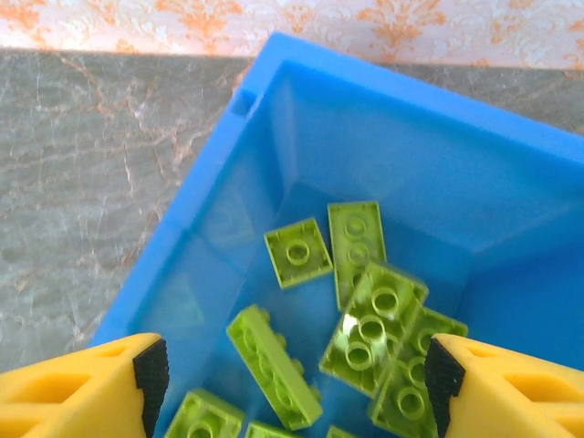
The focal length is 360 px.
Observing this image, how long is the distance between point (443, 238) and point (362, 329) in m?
0.081

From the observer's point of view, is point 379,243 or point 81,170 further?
point 81,170

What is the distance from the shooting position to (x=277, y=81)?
0.144 m

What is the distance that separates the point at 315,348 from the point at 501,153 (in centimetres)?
14.1

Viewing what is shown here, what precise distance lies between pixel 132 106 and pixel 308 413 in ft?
0.789

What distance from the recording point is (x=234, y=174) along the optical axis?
14.1 cm

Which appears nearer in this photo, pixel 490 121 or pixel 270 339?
pixel 490 121

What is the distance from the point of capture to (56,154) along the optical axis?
256 mm

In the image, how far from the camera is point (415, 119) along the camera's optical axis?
0.143 meters

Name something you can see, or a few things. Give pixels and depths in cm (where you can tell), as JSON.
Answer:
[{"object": "green bricks", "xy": [374, 319], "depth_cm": 18.9}, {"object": "blue bin", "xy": [365, 119]}]

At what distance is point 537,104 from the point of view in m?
0.263

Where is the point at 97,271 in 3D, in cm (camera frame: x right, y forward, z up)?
(-12.9, 22.9, -3.6)

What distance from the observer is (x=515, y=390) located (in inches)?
2.48

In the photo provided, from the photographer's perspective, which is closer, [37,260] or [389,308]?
[389,308]

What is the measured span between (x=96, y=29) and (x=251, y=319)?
0.835ft

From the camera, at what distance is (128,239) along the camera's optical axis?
0.773 ft

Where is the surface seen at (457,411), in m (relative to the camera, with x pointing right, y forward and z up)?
(0.035, 0.077, -0.043)

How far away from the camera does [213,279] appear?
16.2 centimetres
